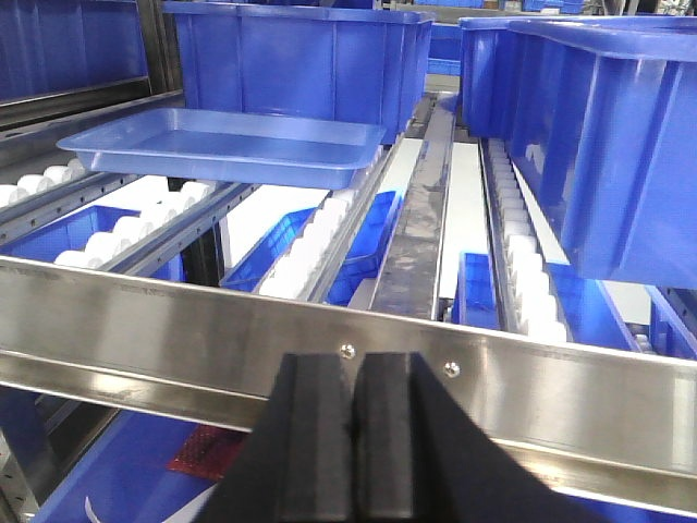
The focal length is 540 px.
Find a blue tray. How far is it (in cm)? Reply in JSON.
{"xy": [274, 149], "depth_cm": 67.2}
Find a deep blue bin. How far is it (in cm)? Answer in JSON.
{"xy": [318, 62], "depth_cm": 70.0}
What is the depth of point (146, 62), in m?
0.929
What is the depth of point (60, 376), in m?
0.346
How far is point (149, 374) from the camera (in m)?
0.325
